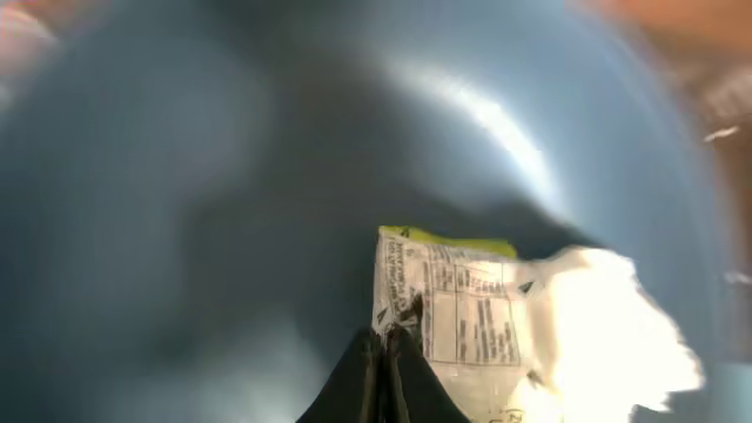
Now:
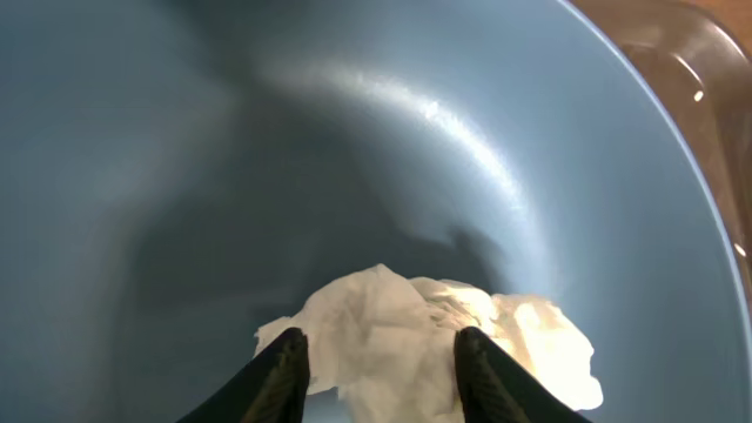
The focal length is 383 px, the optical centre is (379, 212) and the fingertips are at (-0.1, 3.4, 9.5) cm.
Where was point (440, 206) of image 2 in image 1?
[472, 177]
